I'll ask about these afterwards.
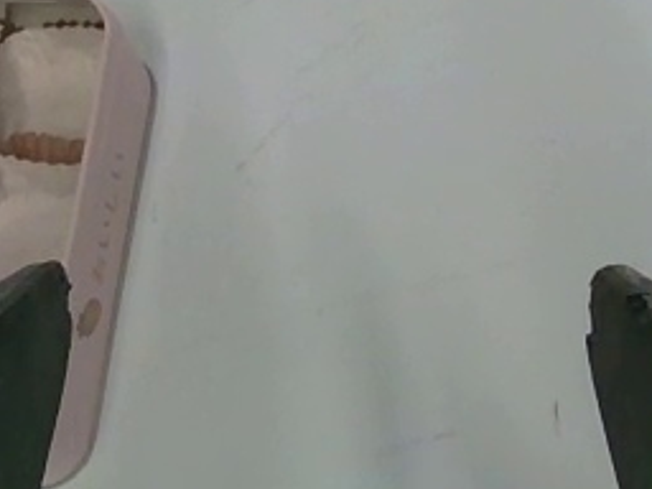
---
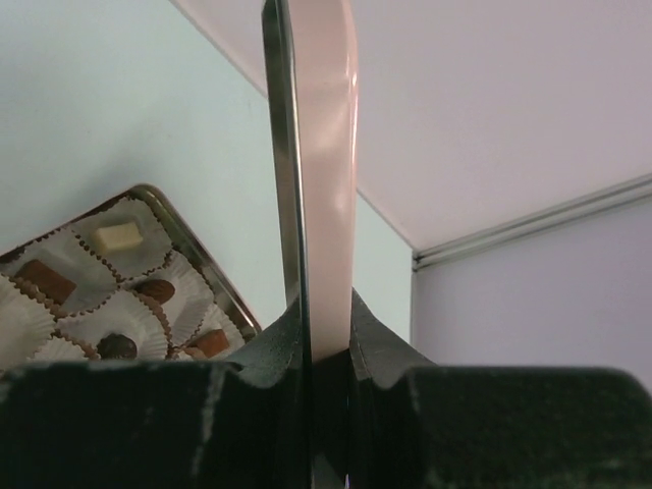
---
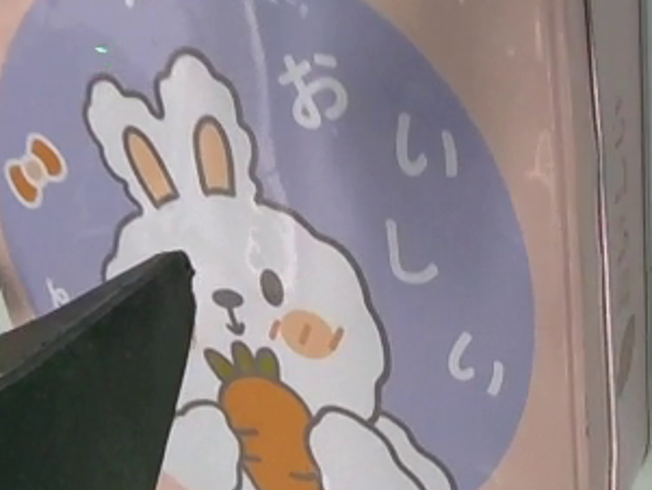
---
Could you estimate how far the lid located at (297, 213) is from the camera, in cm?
20.1 centimetres
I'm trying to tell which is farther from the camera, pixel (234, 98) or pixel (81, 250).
Pixel (81, 250)
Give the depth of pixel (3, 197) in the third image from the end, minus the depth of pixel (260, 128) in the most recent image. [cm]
18.6 centimetres
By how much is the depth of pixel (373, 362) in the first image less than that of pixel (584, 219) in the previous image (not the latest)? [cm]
31.5 centimetres
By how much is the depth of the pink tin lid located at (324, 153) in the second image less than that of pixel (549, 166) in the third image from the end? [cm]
31.8 centimetres
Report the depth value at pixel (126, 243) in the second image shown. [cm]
33.7 centimetres
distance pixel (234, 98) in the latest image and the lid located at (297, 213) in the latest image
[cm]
3.0 centimetres
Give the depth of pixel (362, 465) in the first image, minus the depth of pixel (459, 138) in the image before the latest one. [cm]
-26.0 centimetres
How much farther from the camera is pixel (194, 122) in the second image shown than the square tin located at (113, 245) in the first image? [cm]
8.3 centimetres
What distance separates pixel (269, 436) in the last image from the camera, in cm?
23.5 centimetres
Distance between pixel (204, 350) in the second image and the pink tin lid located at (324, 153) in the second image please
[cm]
32.1 centimetres
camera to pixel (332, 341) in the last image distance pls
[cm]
21.1 centimetres
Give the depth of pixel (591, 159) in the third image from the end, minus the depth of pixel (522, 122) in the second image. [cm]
-20.7 centimetres
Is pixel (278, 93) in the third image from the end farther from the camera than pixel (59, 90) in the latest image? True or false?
True
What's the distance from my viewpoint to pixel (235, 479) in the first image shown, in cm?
37.0 centimetres
